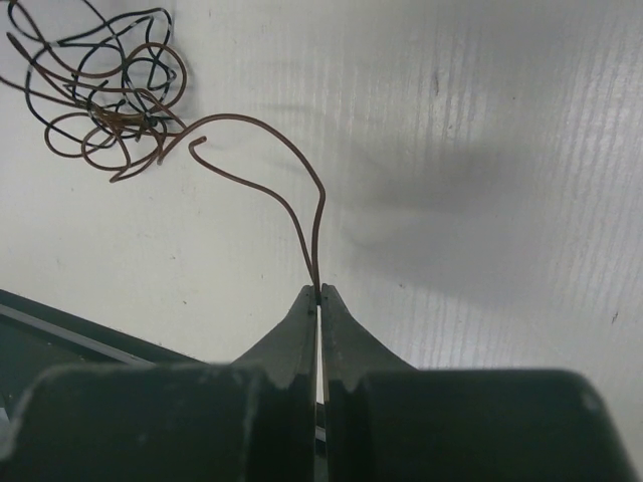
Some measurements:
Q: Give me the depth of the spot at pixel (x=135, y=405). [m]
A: 0.032
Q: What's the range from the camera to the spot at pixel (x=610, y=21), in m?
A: 0.117
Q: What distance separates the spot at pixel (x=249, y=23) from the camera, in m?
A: 0.163
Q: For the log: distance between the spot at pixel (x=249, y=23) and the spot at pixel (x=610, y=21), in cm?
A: 12.8
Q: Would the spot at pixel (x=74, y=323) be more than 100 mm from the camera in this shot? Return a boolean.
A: True
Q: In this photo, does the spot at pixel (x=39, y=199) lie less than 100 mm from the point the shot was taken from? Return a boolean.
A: False
